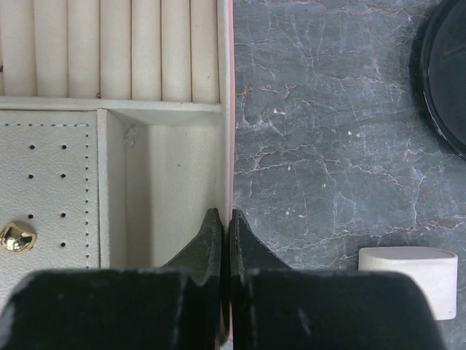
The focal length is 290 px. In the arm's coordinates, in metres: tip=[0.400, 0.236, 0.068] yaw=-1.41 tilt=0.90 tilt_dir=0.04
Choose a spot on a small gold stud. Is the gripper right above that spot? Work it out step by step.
Small gold stud: pixel (17, 240)
Where the gripper would land: (217, 206)
Error right in the picture ≈ -0.087 m
Error up in the picture ≈ -0.005 m
Picture right, in the arm's axes = (cos(yaw), sin(yaw)) = (cos(-1.41), sin(-1.41)) = (0.160, -0.987)
Picture up, in the arm's axes = (-sin(yaw), cos(yaw)) = (0.987, 0.160)
Move = error right × picture right + error up × picture up = -0.087 × (0.160, -0.987) + (-0.005) × (0.987, 0.160) = (-0.019, 0.085) m
Target = tip + move = (0.400, 0.236) + (-0.019, 0.085) = (0.381, 0.321) m
Distance to move = √((-0.019)² + 0.085²) = 0.087 m
Lined up (within 0.02 m)? 0.087 ≥ 0.02, so no
